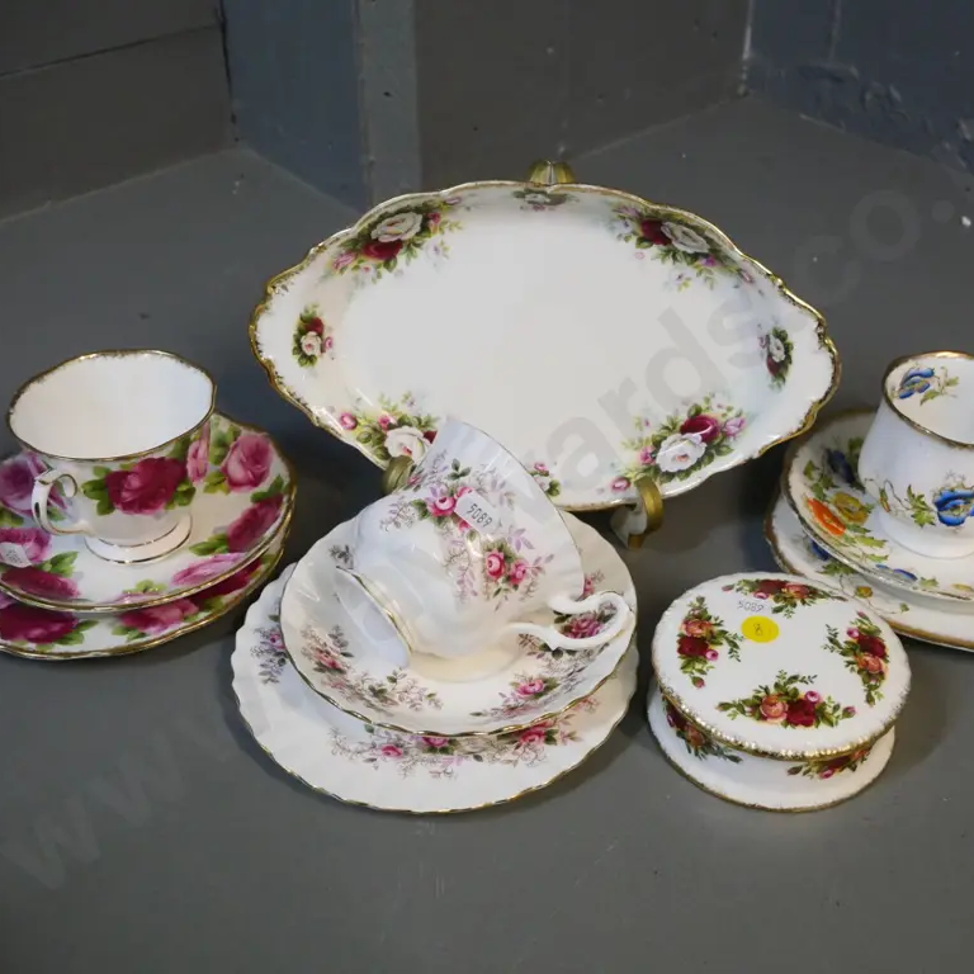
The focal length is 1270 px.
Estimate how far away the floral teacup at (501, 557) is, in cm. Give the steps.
Opposite edges: (338, 602), (628, 604)
Real size ≈ 11.0 cm
Apparent size = √((628 − 338)² + (604 − 602)²) = 290 px
Depth = focal length × real size / apparent size = 1270 × 11.0 / 290 = 48.2 cm
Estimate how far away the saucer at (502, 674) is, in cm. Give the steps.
Opposite edges: (279, 627), (635, 617)
Real size ≈ 14.3 cm
Apparent size = √((635 − 279)² + (627 − 617)²) = 356 px
Depth = focal length × real size / apparent size = 1270 × 14.3 / 356 = 51.0 cm
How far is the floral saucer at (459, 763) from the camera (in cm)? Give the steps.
Opposite edges: (230, 662), (609, 738)
Real size ≈ 15.4 cm
Apparent size = √((609 − 230)² + (738 − 662)²) = 387 px
Depth = focal length × real size / apparent size = 1270 × 15.4 / 387 = 50.5 cm
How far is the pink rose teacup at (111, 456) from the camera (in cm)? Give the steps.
Opposite edges: (113, 351), (114, 562)
Real size ≈ 9.0 cm
Apparent size = √((114 − 113)² + (562 − 351)²) = 211 px
Depth = focal length × real size / apparent size = 1270 × 9.0 / 211 = 54.2 cm
